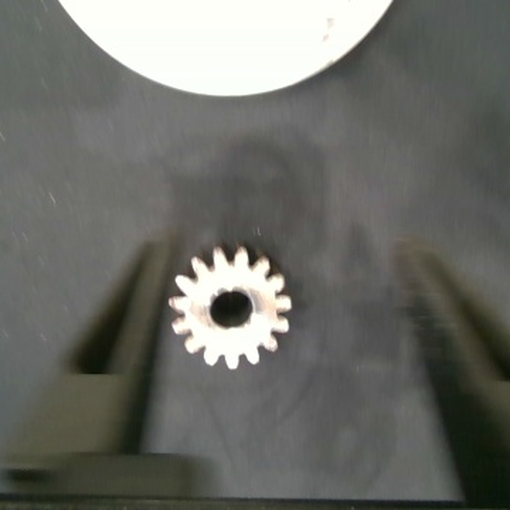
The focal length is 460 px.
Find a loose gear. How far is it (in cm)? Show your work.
Location: (230, 306)
Edges: (173, 321), (280, 294)
Apparent span = sqrt((280 - 173)^2 + (321 - 294)^2) = 110 px
True span: about 4.2 cm
Depth = focal length * true span / apparent span = 460 * 4.2 / 110 = 17.6 cm
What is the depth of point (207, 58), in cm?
16.3
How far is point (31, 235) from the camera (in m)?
0.174
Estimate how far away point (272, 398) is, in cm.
19.2
